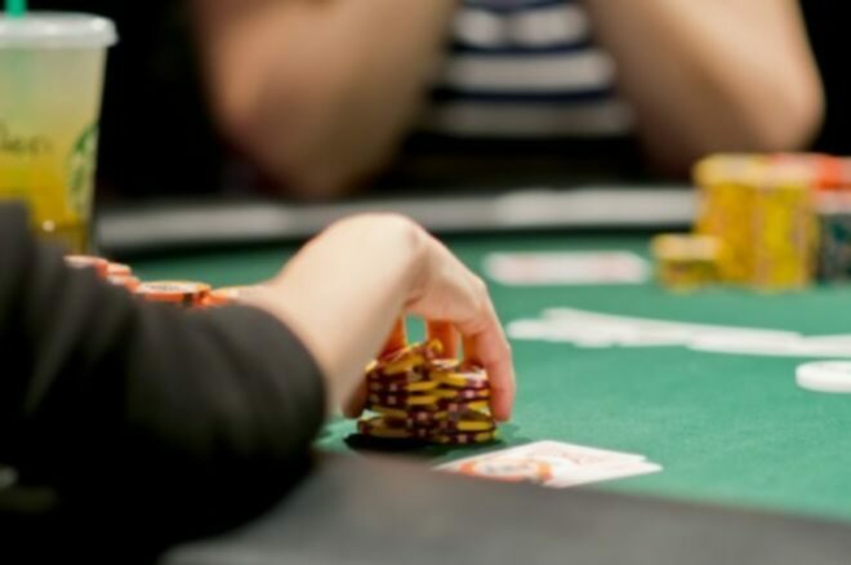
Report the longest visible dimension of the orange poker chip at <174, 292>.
about 0.04 m

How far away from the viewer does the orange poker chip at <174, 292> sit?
about 1.37 m

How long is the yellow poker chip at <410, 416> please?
about 0.04 m

